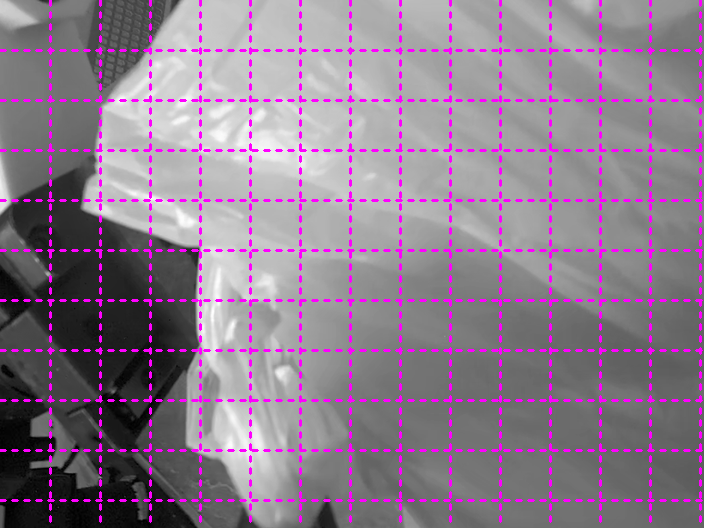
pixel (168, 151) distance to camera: 81 millimeters
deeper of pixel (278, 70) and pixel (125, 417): pixel (125, 417)
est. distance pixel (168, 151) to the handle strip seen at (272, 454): 53 millimeters
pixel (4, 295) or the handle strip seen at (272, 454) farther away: pixel (4, 295)
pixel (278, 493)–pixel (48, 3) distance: 125 millimeters
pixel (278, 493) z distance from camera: 75 millimeters
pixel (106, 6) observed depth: 572 millimeters
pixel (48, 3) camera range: 106 millimeters
